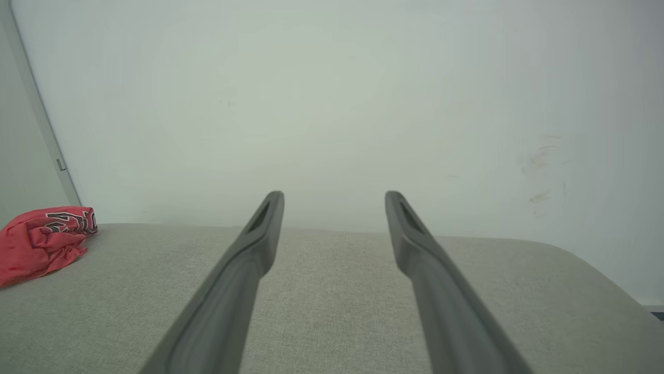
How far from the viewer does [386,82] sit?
57.1cm

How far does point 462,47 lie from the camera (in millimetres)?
526

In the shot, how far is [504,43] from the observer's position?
51.3 cm

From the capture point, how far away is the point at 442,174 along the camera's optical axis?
614 mm

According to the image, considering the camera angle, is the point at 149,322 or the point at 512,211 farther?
the point at 512,211

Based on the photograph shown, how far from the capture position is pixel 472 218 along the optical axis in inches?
25.07

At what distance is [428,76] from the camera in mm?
554

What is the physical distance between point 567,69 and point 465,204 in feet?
1.17

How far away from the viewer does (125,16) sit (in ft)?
2.02

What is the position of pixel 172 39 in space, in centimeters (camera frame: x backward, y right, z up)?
(-61.6, -39.7, 36.7)

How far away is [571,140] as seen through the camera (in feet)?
1.80

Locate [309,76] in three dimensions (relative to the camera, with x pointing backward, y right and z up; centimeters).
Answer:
(-59.2, -5.1, 25.7)

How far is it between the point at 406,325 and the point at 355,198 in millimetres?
402

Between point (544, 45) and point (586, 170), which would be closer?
point (544, 45)

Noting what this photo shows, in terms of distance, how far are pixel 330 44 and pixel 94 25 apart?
25.41 inches

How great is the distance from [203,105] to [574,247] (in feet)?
3.37

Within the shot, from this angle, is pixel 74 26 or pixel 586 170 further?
pixel 74 26
